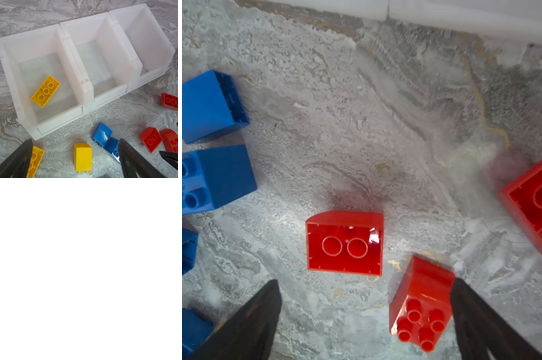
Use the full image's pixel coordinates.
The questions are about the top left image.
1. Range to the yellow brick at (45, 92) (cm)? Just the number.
21.2
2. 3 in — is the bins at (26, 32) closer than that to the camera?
No.
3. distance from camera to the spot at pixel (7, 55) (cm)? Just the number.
15.9
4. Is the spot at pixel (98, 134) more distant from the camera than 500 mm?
No.
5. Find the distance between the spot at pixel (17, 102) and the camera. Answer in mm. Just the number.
142
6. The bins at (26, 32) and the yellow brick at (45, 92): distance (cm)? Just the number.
11.4
